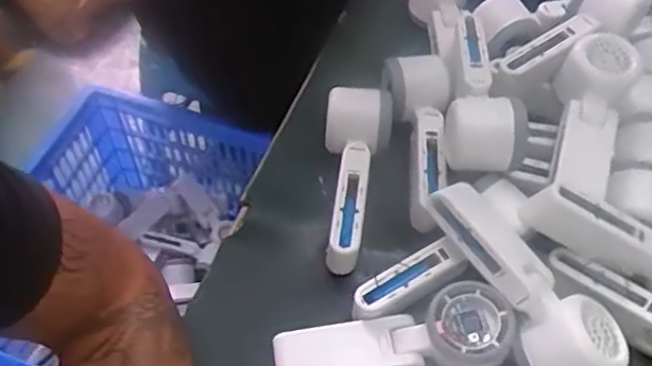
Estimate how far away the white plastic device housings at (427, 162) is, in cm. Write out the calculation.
Edge pixels: (397, 57), (433, 228)
Real size ~ 15.5 cm
Size in pixels = sqrt((433 - 397)**2 + (228 - 57)**2) = 175 px
Focal length ~ 610 px
Depth = focal length * real size / size in pixels = 610 * 15.5 / 175 = 54.0 cm
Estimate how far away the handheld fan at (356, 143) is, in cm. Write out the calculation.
Edge pixels: (359, 88), (350, 273)
Real size ~ 15.5 cm
Size in pixels = sqrt((359 - 350)**2 + (273 - 88)**2) = 185 px
Depth = focal length * real size / size in pixels = 610 * 15.5 / 185 = 51.1 cm
